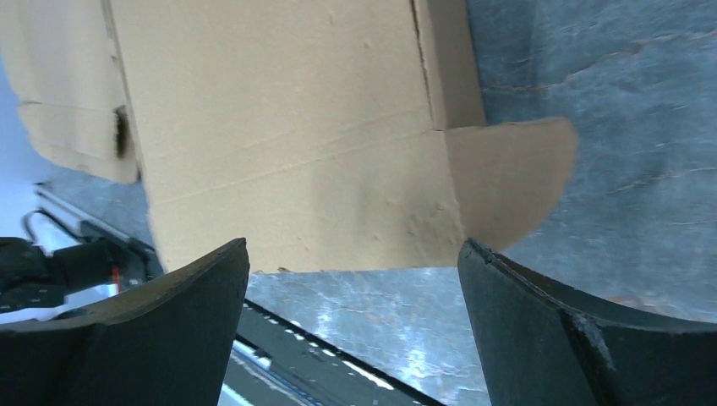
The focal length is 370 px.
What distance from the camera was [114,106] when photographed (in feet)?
1.38

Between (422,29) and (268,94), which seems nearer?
(422,29)

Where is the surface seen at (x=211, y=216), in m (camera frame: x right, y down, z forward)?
(-0.098, 0.009, 0.247)

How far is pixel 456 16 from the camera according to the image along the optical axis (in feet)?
0.60

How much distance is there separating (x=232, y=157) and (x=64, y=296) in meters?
0.39

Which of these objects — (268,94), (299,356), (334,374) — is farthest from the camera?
(299,356)

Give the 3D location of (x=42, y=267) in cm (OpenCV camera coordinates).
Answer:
(-37.3, 7.5, 43.0)

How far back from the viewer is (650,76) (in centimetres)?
15.9

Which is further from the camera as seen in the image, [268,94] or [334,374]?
[334,374]

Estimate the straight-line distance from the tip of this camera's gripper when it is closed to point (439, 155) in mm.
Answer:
53

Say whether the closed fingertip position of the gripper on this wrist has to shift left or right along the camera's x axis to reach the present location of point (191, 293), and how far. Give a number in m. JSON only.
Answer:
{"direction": "left", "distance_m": 0.042}

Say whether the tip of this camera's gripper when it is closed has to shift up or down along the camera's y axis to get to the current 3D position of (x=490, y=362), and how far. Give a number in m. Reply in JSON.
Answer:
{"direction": "down", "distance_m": 0.033}

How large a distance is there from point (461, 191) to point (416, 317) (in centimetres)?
12.8

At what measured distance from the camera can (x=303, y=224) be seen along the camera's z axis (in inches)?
7.87

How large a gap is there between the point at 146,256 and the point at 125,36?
0.29 meters

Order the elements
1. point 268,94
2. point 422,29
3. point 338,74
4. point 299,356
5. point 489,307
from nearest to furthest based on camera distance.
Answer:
point 489,307 < point 422,29 < point 338,74 < point 268,94 < point 299,356

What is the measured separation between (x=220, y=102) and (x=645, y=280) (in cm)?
25.1

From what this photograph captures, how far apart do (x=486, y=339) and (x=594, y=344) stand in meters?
0.06

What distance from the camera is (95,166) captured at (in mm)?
492

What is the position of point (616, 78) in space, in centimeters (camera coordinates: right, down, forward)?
(11.9, -5.8, 16.6)

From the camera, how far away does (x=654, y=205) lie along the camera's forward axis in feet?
0.55

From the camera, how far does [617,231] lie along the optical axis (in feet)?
0.58

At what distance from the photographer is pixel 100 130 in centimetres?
45.1

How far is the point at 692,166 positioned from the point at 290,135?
188 millimetres

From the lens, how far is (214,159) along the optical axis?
23.8cm

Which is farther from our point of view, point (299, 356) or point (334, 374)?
point (299, 356)

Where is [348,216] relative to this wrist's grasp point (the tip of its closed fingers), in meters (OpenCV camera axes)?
(-0.002, -0.010, 0.034)
